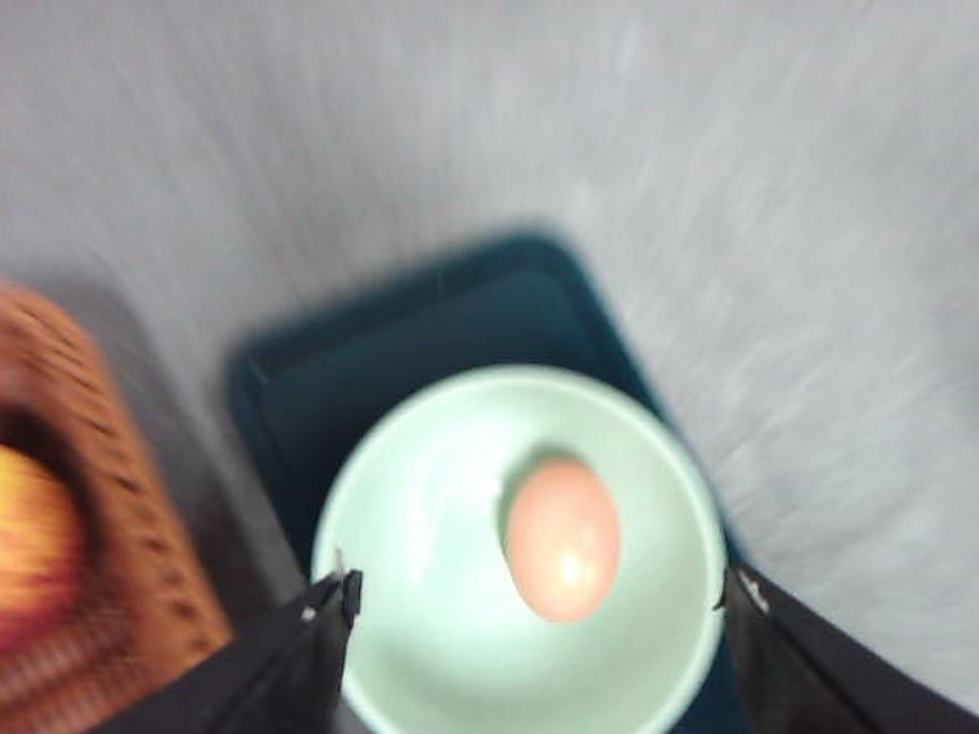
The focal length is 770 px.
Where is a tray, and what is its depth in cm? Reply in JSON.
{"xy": [317, 379], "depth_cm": 32.4}
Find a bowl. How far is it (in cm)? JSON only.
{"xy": [501, 701], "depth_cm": 28.6}
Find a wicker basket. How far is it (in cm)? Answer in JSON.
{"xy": [147, 618], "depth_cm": 26.0}
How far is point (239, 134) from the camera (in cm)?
35.3
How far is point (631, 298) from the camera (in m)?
0.359
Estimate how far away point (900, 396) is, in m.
0.364
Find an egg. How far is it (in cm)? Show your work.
Pixel: (562, 531)
Endpoints: (562, 459), (562, 621)
Size in pixels = 621 - 459 = 162 px
Real size ~ 6.4 cm
Distance from the camera = focal length * real size / size in pixels = 770 * 6.4 / 162 = 30.4 cm
